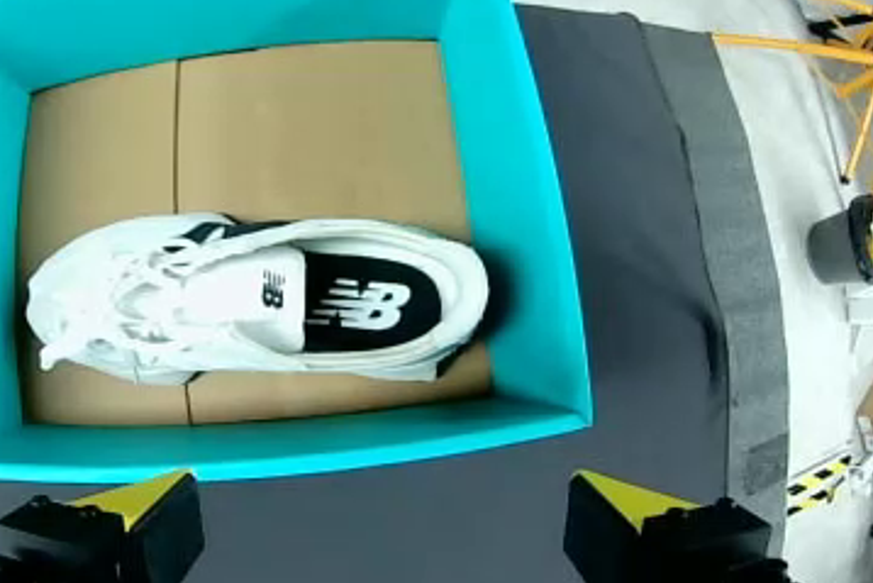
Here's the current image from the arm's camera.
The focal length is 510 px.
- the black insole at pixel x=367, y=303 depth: 30.2 centimetres.
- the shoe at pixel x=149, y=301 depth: 25.5 centimetres.
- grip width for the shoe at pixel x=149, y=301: 7.5 centimetres.
